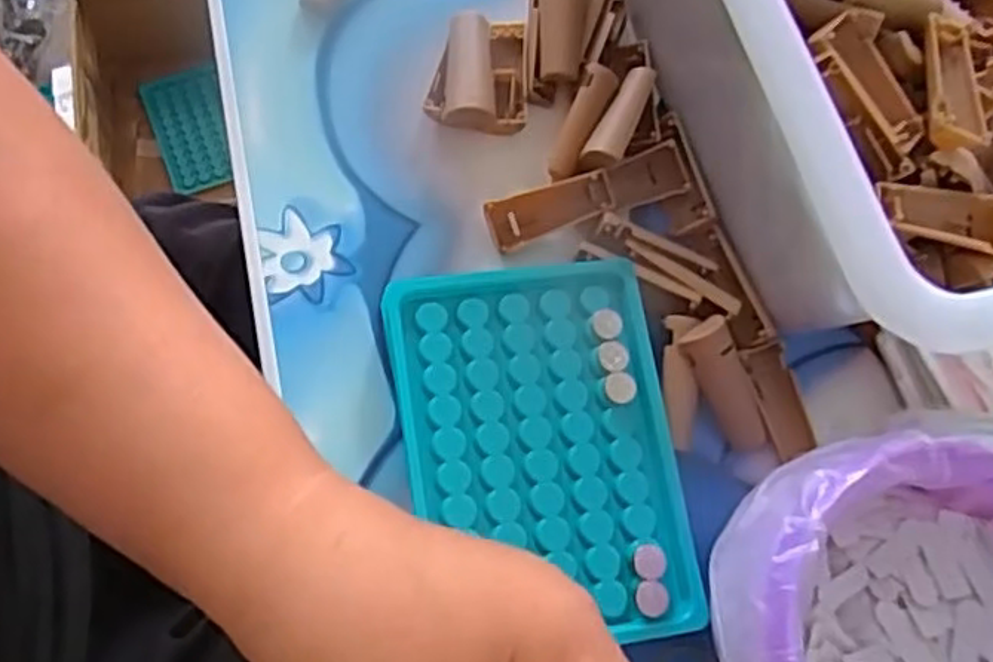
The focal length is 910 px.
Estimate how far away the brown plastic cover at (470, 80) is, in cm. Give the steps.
Endpoints: (477, 13), (478, 131)
True size ~ 4.9 cm
Size in pixels = sqrt((478 - 477)**2 + (131 - 13)**2) = 118 px
Distance = focal length * true size / size in pixels = 910 * 4.9 / 118 = 37.8 cm
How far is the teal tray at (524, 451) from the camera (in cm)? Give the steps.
Endpoints: (548, 264), (623, 643)
True size ~ 14.0 cm
Size in pixels = sqrt((623 - 548)**2 + (643 - 264)**2) = 386 px
Distance = focal length * true size / size in pixels = 910 * 14.0 / 386 = 33.0 cm
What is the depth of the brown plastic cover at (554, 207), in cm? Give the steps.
Endpoints: (488, 230), (609, 194)
True size ~ 5.0 cm
Size in pixels = sqrt((609 - 488)**2 + (230 - 194)**2) = 126 px
Distance = focal length * true size / size in pixels = 910 * 5.0 / 126 = 36.1 cm
